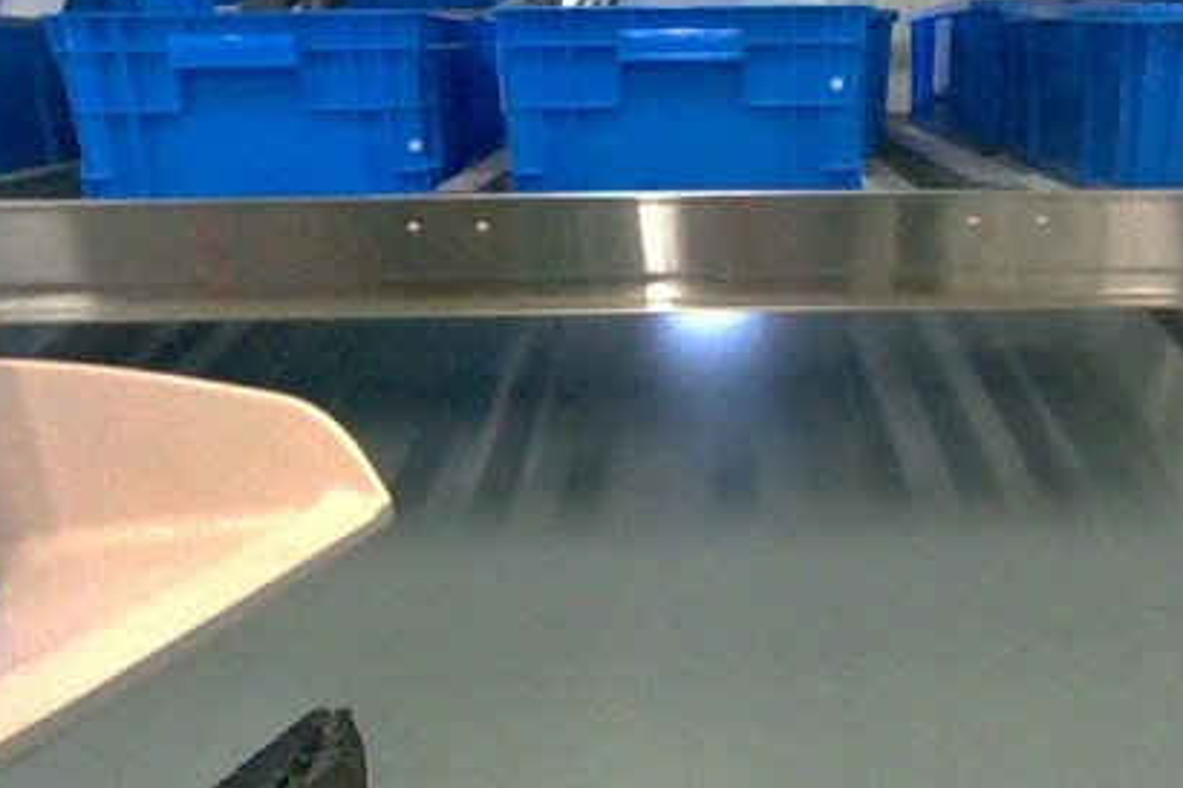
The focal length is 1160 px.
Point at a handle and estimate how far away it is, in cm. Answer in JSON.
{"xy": [188, 50], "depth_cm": 98.8}
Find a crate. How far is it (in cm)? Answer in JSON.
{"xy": [258, 105], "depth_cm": 101.6}
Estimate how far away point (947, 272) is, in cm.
100.5
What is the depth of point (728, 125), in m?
1.01
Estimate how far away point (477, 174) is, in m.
1.12
